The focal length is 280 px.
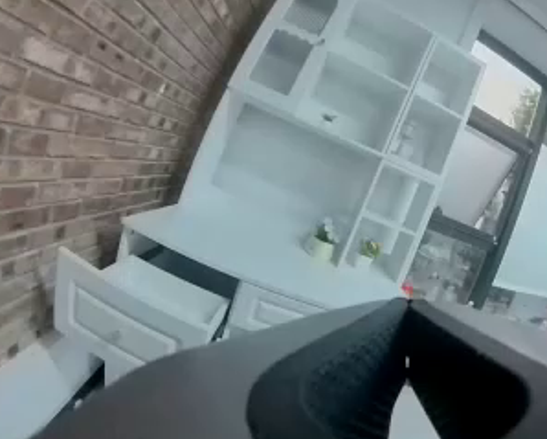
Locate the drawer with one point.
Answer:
[138, 307]

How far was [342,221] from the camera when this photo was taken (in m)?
1.40

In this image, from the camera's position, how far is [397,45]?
1.15 meters

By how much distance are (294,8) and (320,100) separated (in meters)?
0.45

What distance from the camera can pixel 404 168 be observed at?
1.04m

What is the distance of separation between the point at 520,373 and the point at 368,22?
149.3 cm

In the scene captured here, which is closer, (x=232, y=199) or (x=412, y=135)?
(x=412, y=135)

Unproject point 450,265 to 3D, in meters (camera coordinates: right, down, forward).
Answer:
(1.234, 0.388, 1.743)

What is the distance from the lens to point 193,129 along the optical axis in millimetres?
1324

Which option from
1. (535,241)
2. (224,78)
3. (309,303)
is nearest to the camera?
(309,303)

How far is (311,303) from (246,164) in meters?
0.82

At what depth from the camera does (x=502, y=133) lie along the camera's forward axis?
143.8 cm

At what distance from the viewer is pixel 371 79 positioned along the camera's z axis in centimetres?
108.1

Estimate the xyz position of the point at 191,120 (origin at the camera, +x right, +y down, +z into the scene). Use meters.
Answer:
(-0.379, -0.418, 1.259)

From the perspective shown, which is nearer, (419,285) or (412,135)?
(412,135)

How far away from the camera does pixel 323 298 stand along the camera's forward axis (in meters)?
0.85

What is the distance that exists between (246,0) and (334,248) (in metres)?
1.14

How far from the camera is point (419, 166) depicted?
1.12 meters
